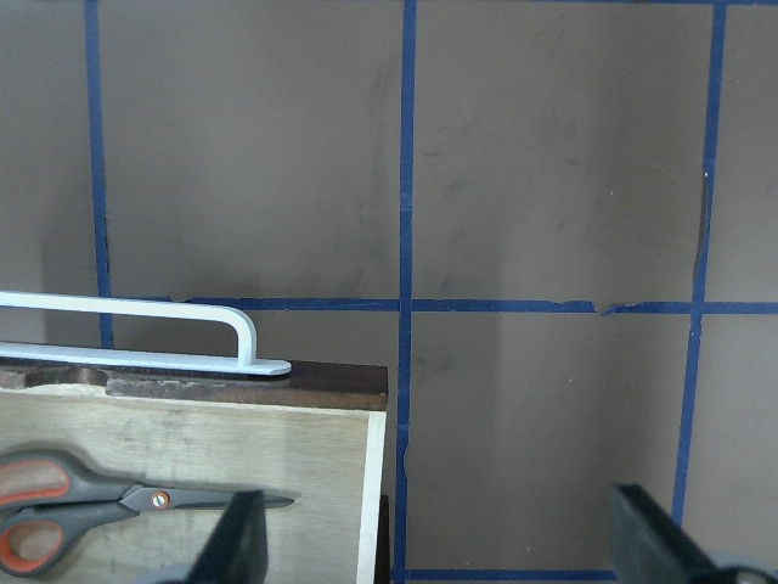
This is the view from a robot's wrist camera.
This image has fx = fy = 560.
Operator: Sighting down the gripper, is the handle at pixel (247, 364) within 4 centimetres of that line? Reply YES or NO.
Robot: NO
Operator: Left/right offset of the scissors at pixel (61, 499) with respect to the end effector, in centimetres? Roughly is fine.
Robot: 21 centimetres to the left
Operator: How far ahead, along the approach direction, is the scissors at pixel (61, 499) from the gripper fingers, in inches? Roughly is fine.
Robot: about 7 inches
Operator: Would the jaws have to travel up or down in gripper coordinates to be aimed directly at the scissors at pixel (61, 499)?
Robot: down
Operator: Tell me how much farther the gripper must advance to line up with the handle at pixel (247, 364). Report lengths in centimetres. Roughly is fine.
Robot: about 15 centimetres
